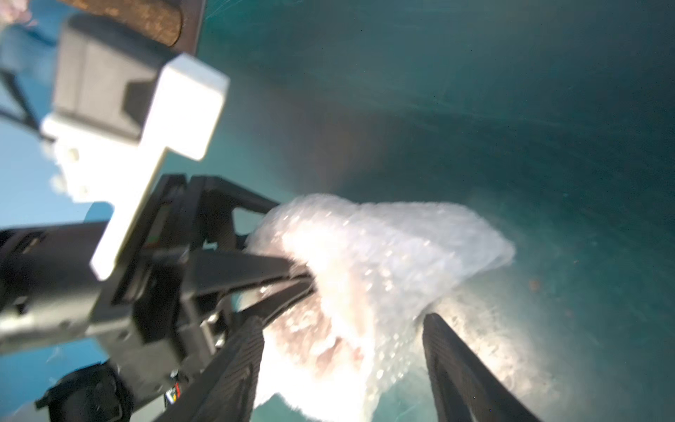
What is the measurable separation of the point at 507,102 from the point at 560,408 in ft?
0.56

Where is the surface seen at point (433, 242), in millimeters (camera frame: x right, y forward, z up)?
(43, 102, -15)

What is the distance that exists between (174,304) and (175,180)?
79 millimetres

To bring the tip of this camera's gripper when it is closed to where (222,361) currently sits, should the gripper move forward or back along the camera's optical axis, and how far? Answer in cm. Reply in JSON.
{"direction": "back", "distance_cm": 2.4}

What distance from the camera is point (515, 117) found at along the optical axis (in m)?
0.14

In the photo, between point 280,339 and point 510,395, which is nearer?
point 510,395

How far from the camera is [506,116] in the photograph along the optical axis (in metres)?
0.15

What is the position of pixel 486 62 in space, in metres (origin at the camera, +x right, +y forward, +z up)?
(0.096, 0.151, 0.086)

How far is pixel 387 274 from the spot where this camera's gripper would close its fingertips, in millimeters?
34

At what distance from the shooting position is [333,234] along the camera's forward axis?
0.386ft

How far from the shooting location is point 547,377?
0.14 m

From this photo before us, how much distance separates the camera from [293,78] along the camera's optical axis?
0.24m

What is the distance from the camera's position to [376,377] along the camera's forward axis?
0.365 ft

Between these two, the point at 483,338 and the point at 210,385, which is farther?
the point at 483,338

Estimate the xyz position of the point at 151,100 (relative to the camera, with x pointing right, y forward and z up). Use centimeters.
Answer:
(-6.3, 8.1, 3.4)

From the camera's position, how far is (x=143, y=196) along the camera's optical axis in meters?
0.09

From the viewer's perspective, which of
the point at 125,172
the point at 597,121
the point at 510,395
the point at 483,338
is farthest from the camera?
the point at 483,338

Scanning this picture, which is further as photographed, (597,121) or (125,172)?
(597,121)

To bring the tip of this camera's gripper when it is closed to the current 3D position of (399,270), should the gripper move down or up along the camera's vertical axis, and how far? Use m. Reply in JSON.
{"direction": "up", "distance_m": 0.024}

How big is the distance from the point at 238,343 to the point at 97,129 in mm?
85

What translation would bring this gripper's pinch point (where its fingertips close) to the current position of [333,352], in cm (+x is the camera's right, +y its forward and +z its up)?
(-0.1, 3.1, -2.2)

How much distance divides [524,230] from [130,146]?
20.1 centimetres

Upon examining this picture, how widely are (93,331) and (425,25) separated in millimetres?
241

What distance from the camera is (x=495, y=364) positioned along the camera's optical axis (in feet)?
0.50

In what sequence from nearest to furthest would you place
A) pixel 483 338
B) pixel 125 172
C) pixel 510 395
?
pixel 510 395
pixel 125 172
pixel 483 338

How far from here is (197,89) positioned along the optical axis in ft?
0.27

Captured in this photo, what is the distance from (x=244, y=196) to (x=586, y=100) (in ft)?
0.68
